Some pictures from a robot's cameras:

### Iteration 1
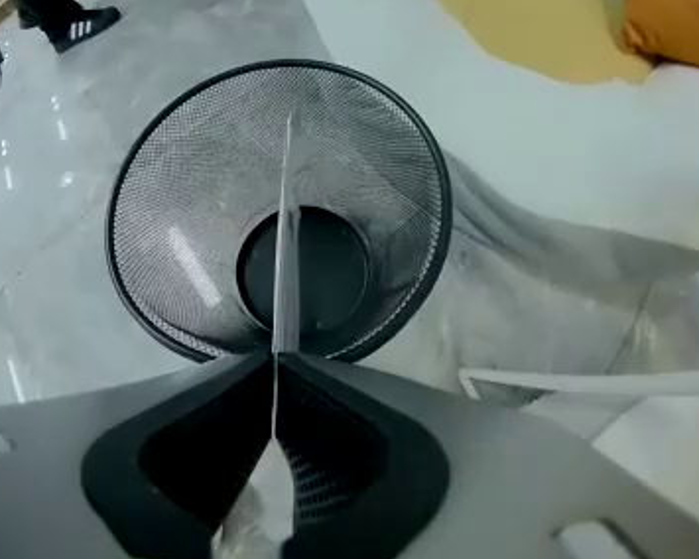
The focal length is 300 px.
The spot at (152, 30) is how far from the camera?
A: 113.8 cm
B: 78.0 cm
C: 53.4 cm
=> C
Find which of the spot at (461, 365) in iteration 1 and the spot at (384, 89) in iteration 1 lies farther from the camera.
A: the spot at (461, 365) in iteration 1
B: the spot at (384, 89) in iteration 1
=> A

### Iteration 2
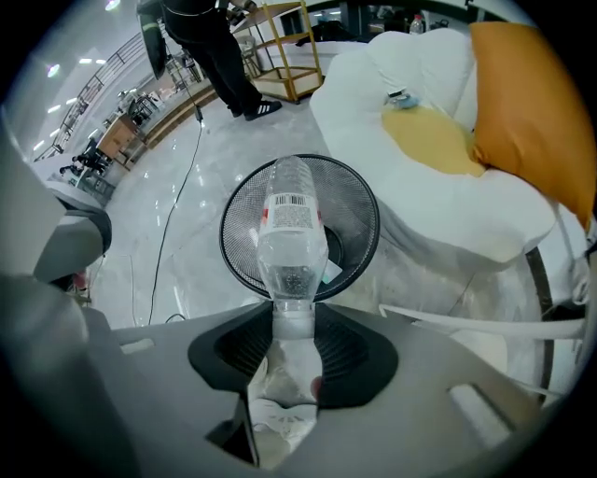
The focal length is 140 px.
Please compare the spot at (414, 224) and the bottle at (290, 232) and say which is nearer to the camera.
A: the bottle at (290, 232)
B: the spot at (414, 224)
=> A
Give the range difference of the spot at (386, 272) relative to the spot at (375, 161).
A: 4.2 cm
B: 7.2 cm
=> B
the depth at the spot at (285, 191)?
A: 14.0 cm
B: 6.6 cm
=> A
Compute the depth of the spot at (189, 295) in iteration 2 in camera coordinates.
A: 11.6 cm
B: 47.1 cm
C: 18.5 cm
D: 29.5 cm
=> B

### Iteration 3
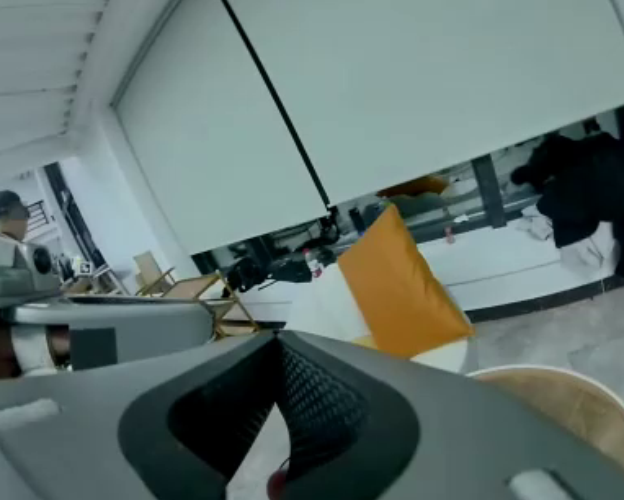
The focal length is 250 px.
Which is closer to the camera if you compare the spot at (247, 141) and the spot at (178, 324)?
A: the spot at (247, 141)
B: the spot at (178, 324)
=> B
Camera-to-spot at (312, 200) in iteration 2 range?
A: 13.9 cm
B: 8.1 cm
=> A
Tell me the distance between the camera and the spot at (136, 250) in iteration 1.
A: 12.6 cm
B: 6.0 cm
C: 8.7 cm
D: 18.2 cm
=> D
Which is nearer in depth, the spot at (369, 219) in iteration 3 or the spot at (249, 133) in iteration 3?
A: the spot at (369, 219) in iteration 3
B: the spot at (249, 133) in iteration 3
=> B
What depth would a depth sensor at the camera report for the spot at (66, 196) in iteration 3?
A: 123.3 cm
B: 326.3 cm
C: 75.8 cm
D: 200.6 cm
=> B
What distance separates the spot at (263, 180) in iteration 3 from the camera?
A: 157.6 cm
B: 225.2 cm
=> A
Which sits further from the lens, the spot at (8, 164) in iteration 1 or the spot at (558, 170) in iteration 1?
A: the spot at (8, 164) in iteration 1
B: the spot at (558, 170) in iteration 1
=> A
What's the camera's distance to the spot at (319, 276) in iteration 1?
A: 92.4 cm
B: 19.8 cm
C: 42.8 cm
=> C
